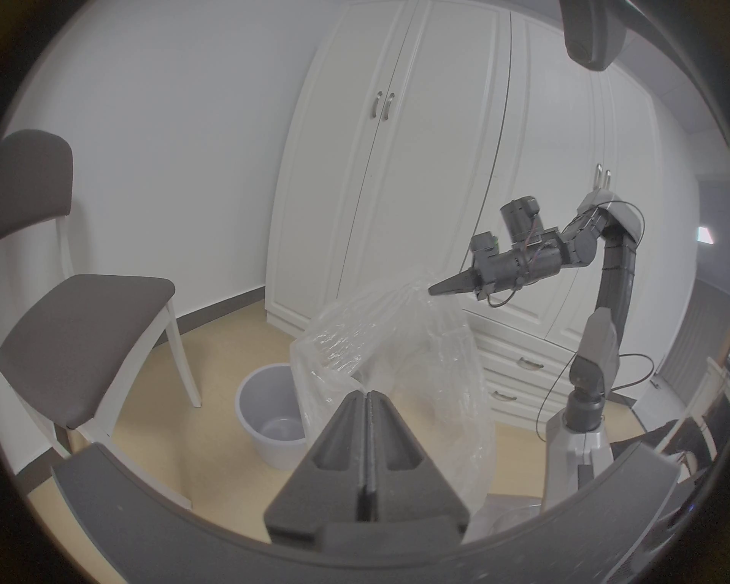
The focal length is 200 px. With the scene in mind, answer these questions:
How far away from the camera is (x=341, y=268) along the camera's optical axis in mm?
745

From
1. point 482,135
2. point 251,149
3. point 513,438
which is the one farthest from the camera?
point 251,149

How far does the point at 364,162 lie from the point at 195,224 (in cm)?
72.2

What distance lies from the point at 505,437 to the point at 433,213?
3.115ft

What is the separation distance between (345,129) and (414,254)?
525 mm

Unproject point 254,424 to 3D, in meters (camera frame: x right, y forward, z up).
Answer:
(-0.303, 0.437, -0.366)

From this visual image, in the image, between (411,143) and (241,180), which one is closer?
(411,143)

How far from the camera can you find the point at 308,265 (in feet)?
2.607

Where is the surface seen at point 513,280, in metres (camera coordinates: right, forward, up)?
(0.219, 0.245, 0.019)

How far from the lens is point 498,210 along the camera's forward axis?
0.500 m

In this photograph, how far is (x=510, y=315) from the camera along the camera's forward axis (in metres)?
0.572

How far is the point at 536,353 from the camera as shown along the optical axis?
1.814ft

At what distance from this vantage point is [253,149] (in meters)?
0.720

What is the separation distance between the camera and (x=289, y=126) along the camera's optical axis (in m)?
0.815

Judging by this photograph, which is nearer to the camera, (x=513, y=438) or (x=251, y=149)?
(x=513, y=438)

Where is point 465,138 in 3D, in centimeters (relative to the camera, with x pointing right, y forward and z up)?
(31.4, 47.1, 48.2)

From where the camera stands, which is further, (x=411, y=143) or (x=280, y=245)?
(x=280, y=245)

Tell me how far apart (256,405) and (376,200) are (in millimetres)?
728

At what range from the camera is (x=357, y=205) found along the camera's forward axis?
0.656 m

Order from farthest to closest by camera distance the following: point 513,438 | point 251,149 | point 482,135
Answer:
point 251,149
point 513,438
point 482,135

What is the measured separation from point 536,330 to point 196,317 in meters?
1.438

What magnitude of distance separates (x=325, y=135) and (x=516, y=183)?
0.688 metres

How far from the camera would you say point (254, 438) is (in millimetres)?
322
